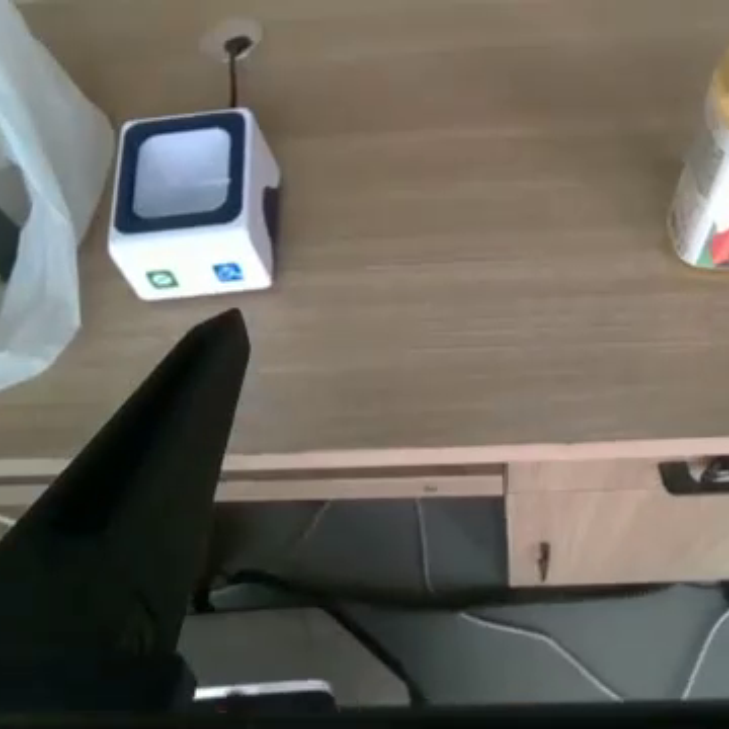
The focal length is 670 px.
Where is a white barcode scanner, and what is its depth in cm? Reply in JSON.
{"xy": [199, 179], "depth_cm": 44.1}
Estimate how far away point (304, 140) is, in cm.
53.7
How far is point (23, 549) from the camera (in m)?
0.072
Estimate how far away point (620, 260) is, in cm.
46.0
